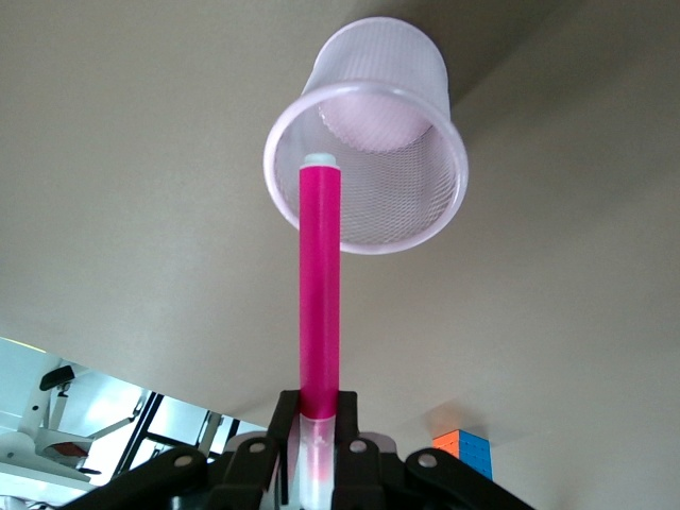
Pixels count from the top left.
Is the point at x=286, y=361 less than 30 centimeters out from the lens? Yes or no?
no
Which one is more distant from the lens: the point at x=557, y=240 or the point at x=550, y=168?
the point at x=557, y=240
What is the direct line distance between the point at x=208, y=277 and the point at x=584, y=185, in centimetres?
32.3 centimeters
How far is the point at x=102, y=323 from where the picture was taken, in centimetres?
49.3 centimeters
Guess how far the point at x=584, y=185 is from the lens. (in centimetres)
27.0 centimeters
Is the point at x=208, y=277 nearer to the point the photo was taken from than the point at x=590, y=120? Yes or no?
no
What distance separates the point at x=102, y=323 from the point at x=557, y=240, in centimetres?
49.6 centimeters
